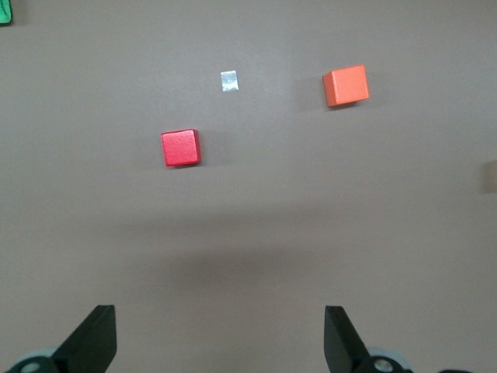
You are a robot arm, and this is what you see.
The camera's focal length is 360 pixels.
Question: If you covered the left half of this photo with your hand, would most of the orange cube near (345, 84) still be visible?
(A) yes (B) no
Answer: A

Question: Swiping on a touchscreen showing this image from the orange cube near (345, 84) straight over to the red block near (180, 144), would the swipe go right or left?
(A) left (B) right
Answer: A

